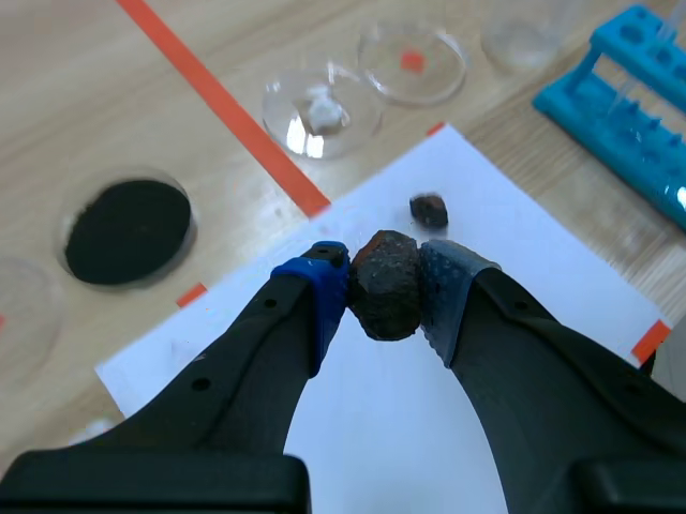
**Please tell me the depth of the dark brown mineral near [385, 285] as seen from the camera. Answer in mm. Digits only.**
122

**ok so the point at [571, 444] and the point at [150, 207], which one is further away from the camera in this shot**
point at [150, 207]

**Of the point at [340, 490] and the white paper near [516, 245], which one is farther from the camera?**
white paper near [516, 245]

